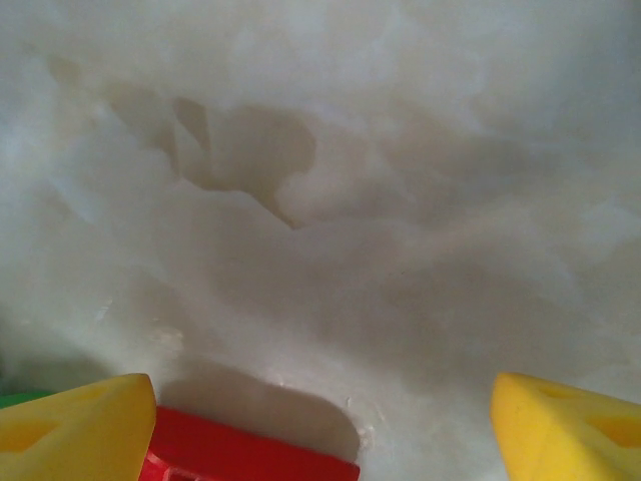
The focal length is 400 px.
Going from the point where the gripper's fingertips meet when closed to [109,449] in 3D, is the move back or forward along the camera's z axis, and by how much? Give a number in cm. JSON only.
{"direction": "back", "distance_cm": 1.9}

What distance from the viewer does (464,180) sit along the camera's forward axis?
100mm

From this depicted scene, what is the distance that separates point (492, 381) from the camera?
107 mm

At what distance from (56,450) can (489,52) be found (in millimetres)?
118

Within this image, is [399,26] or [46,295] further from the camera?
[46,295]

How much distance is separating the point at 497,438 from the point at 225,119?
104 millimetres

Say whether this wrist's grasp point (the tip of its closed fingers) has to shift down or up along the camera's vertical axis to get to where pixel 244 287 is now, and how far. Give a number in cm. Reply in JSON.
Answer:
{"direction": "up", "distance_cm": 2.4}

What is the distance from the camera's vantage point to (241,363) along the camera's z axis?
0.113 metres

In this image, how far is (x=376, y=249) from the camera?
0.343ft

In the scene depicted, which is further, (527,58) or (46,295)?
(46,295)

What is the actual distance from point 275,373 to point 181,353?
2.8 cm

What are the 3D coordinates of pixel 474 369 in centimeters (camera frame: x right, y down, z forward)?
(4.2, 3.4, 10.7)

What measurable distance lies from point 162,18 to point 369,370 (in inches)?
4.26

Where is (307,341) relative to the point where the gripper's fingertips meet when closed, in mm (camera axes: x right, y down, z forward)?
(-4, -8, 17)

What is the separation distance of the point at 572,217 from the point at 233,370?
0.327 ft

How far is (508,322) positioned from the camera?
0.104 m

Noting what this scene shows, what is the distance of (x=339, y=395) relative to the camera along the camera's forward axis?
0.367 ft

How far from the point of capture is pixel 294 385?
11.3cm

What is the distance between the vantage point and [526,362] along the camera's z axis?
105mm

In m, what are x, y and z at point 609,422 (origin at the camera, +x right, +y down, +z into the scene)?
(0.053, 0.033, 0.071)

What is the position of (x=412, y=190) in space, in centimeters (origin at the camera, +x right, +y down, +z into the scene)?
(2.3, -1.4, 10.1)

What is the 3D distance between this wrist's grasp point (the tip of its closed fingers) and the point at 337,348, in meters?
0.018

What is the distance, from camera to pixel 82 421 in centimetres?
6.8

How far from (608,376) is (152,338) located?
127 mm
